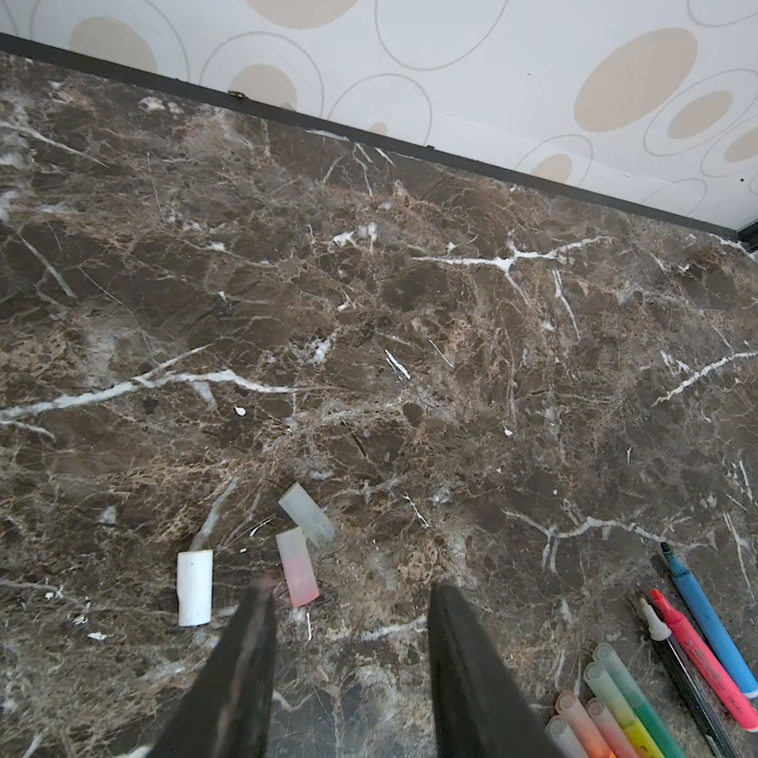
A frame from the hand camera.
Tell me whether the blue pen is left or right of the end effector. right
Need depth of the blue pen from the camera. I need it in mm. ~351 millimetres
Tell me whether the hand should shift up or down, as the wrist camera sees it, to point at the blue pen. down
